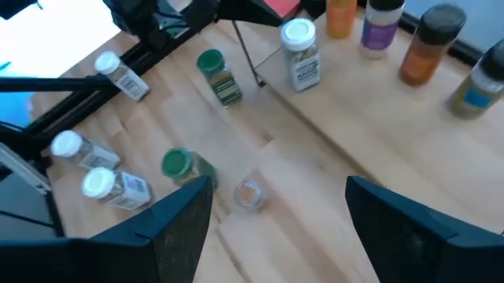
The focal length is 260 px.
**Question:** Tell me if the green-labelled jar at (213, 66) would slide into a 0.026 m opening without touching the sides.
**Answer:** No.

**Question:** Tell me if the white cap at (298, 35) would slide into a 0.03 m opening without touching the sides.
**Answer:** No.

**Question:** Report the point-to-point distance between the green-labelled jar at (213, 66) and the white cap at (298, 35). No need to be exact.
**Answer:** Roughly 0.14 m.

**Question:** Looking at this picture, how long is the green-labelled jar at (213, 66)? No need to be exact.
**Answer:** Roughly 0.11 m.

**Question:** camera to the green-labelled jar at (213, 66) distance pls
No need to be exact.
**Answer:** Roughly 0.40 m.

